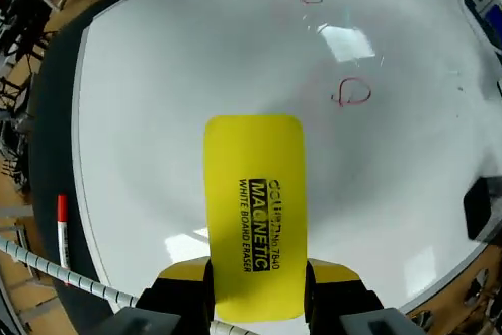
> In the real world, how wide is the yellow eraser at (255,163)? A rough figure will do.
Roughly 4 cm
